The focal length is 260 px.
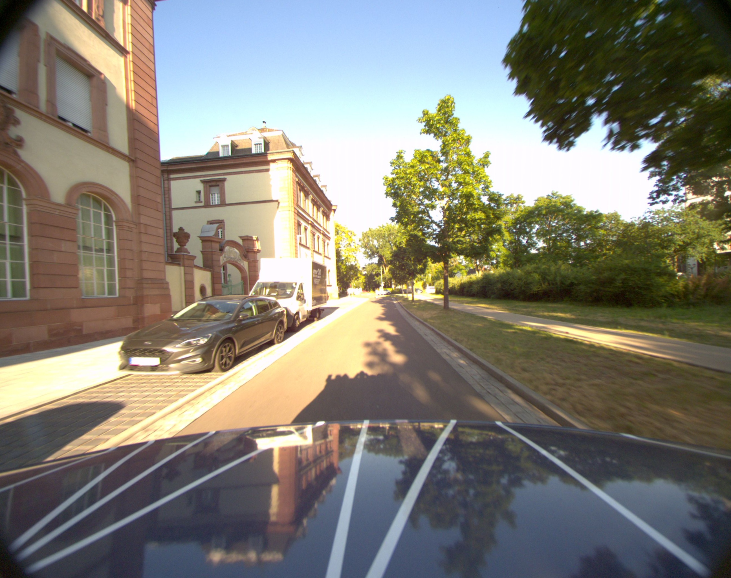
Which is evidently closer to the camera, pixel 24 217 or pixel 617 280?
pixel 24 217

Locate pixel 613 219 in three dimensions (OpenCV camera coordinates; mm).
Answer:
(48839, -14330, 50845)

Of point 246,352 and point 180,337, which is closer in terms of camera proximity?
point 180,337

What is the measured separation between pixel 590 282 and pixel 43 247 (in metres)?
19.8

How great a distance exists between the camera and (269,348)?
7.89 m

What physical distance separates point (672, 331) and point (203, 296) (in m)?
19.6

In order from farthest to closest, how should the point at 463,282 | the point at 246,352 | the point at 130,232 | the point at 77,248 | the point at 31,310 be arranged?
the point at 463,282 → the point at 130,232 → the point at 77,248 → the point at 31,310 → the point at 246,352

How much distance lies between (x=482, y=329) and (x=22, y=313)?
534 inches

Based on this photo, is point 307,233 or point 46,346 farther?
point 307,233

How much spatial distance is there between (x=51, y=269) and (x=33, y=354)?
94.8 inches

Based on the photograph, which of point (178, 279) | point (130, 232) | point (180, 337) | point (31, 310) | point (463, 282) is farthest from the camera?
point (463, 282)

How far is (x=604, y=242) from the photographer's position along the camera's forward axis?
53.8m

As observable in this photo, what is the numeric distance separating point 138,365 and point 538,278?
18301 mm

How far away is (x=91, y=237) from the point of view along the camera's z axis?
884cm

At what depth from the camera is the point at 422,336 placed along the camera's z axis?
900 centimetres

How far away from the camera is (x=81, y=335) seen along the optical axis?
317 inches

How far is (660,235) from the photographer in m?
43.3

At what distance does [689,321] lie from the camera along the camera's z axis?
7944 millimetres

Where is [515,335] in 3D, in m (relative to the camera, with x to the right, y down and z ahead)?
(4.56, 1.32, 7.90)

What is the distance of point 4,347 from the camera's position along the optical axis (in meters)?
6.44

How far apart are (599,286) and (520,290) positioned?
5.45 metres

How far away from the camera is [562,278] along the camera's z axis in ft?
47.2

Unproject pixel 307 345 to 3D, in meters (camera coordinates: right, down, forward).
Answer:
(-1.85, 1.69, 8.02)
